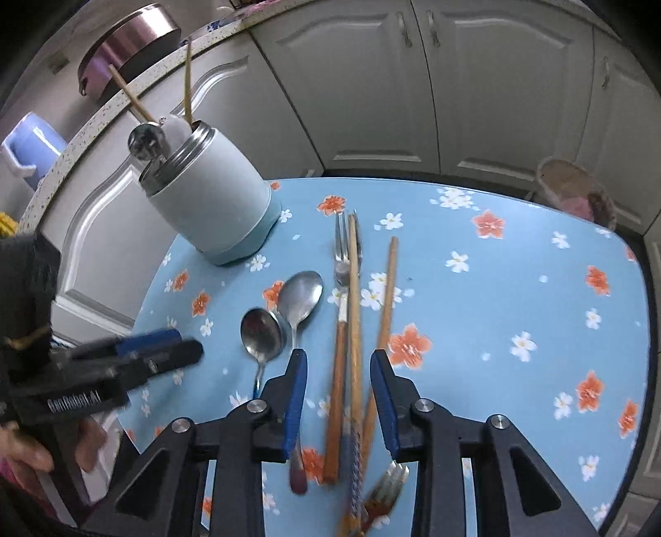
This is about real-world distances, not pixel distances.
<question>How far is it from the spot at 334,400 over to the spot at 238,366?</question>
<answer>The vector from the spot at 334,400 to the spot at 238,366 has a length of 0.094 meters.</answer>
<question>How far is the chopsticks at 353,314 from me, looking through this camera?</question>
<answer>The estimated depth of the chopsticks at 353,314 from the camera is 0.172 meters.</answer>
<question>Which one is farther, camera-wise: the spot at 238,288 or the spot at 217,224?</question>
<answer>Of the spot at 238,288 and the spot at 217,224, the more distant from the viewpoint is the spot at 238,288.</answer>
